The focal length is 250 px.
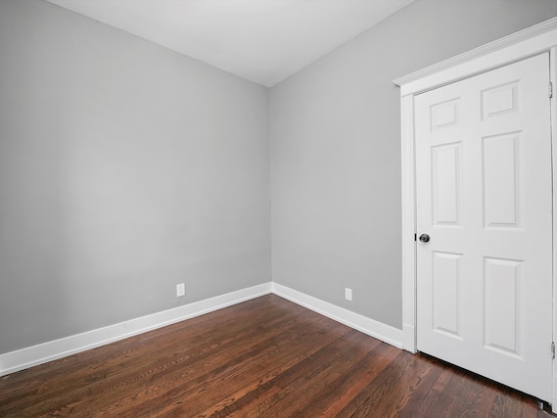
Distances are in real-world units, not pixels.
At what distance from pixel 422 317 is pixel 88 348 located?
287cm

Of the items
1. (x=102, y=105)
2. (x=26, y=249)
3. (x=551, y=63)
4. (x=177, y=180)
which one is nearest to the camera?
(x=551, y=63)

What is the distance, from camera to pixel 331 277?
9.09 feet

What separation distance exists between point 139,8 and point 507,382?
3.94m

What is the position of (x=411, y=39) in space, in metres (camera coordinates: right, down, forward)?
(1.11, -1.42, 2.09)

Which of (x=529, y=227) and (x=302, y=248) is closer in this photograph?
(x=529, y=227)

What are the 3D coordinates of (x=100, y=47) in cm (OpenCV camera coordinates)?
(-163, -147, 223)

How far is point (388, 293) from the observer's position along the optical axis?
7.47ft

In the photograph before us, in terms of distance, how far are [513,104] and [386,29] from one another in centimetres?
125

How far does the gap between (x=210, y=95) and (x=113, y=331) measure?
2.69m

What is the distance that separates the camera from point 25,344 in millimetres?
1882

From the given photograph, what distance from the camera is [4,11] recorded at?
1.82m

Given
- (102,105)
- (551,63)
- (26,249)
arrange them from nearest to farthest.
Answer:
(551,63) < (26,249) < (102,105)

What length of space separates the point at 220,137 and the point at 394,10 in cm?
209

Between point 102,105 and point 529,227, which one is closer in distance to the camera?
point 529,227

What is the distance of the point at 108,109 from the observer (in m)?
2.26

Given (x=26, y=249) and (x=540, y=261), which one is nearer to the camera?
(x=540, y=261)

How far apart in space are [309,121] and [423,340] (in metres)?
2.45

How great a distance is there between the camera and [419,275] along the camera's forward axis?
2.08 meters

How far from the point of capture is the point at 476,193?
179cm

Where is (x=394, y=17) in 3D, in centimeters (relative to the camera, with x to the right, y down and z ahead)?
(101, -168, 219)

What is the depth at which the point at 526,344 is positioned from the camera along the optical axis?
160cm

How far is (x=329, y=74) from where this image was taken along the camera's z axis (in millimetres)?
2750
